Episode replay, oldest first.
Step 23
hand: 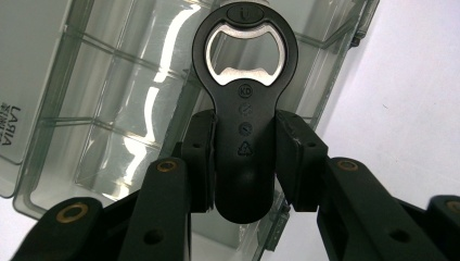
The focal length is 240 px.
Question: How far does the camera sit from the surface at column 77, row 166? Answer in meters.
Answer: 0.161m

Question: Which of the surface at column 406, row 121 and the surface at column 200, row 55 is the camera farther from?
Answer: the surface at column 406, row 121

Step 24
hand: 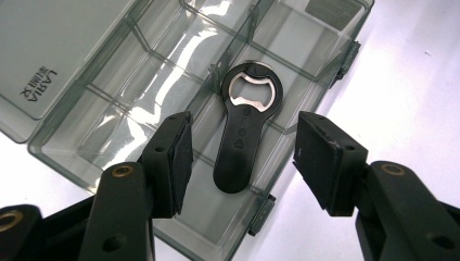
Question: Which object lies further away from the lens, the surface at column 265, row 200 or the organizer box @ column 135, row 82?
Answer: the organizer box @ column 135, row 82

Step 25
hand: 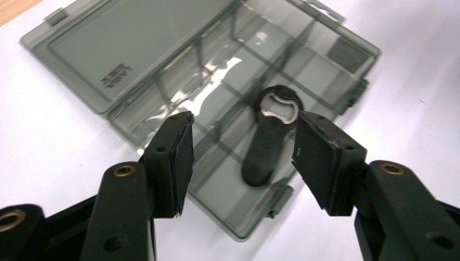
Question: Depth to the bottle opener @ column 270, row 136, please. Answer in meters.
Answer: 0.202m

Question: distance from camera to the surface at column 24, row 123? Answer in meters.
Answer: 0.207m

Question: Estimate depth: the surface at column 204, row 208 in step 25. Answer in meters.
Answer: 0.190m

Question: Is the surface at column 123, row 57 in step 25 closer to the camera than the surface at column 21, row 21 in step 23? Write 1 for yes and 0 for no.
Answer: 0

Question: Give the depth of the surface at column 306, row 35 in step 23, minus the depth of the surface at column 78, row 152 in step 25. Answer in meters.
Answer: -0.056m

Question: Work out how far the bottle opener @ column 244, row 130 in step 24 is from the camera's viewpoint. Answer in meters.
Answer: 0.166m

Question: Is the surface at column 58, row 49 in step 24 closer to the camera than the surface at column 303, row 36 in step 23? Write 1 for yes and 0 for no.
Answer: 0

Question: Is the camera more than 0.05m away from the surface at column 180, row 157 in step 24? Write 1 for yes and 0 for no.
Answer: 1

